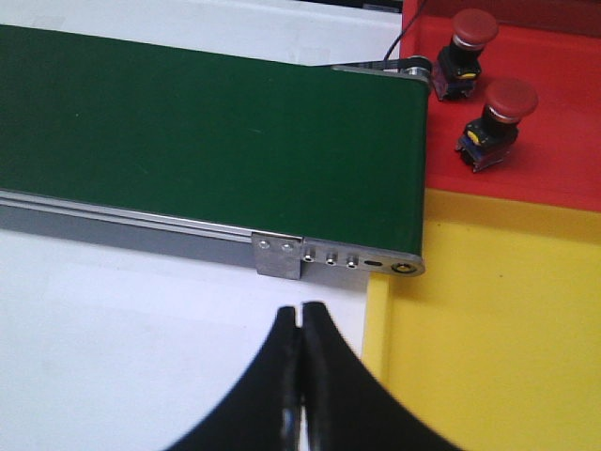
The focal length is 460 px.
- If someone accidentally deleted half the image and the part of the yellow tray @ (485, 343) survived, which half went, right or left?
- left
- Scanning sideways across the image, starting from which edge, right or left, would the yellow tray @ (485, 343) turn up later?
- left
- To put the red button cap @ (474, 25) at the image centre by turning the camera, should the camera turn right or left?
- right
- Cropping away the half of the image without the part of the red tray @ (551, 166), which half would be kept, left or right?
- right
